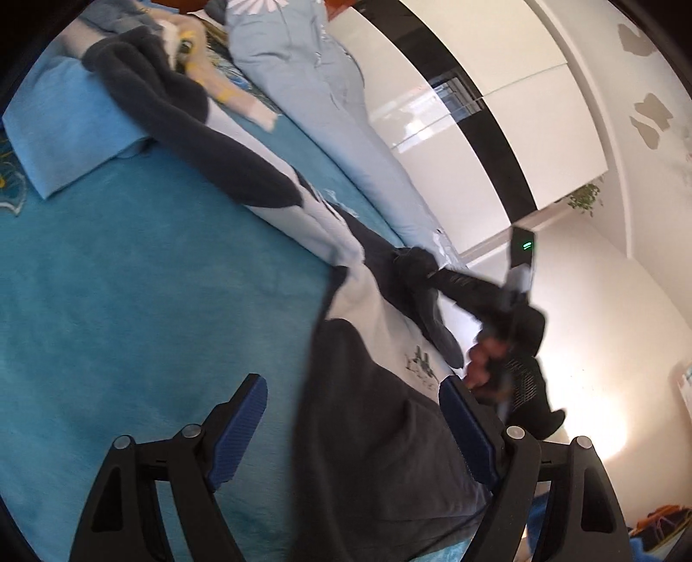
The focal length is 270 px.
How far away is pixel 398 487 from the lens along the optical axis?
0.17 meters

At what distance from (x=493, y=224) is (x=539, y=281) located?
1.31 m

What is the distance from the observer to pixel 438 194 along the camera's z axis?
1759 millimetres

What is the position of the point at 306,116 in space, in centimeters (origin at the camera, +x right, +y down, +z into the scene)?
(-8.9, -39.3, 45.6)

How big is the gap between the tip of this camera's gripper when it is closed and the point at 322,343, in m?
0.08

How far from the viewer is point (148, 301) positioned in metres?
0.12

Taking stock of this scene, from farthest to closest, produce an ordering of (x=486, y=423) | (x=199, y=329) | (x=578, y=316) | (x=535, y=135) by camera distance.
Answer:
1. (x=578, y=316)
2. (x=535, y=135)
3. (x=199, y=329)
4. (x=486, y=423)

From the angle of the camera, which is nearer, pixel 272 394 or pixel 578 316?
pixel 272 394

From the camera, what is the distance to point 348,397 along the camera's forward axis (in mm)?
193

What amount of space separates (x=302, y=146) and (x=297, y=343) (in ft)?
1.30

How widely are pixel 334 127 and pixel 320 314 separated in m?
0.48

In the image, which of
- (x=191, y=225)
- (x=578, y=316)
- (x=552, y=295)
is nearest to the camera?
(x=191, y=225)

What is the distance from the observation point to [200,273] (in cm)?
15.3

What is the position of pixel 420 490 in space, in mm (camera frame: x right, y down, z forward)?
(65, 170, 192)

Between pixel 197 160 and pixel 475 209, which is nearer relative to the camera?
pixel 197 160

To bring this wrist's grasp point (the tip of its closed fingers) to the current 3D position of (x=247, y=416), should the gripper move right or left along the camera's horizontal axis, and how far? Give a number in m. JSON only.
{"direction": "left", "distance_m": 0.037}

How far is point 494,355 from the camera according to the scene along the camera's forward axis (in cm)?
23.3

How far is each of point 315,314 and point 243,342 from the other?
8.5cm

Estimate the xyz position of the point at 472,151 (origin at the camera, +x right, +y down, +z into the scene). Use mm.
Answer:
(867, -1072, 1508)

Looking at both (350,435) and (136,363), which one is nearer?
(136,363)

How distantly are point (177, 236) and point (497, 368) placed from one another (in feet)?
0.96

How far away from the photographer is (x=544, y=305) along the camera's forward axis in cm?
228.6

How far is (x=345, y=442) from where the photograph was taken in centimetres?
17.0

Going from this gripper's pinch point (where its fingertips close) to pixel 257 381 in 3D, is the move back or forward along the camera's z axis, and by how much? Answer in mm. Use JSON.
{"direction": "back", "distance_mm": 28}

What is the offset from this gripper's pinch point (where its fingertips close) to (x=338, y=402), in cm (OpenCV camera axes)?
(-0.7, 3.7, 5.4)

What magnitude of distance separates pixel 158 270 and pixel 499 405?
0.960ft

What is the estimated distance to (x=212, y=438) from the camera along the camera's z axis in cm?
6.5
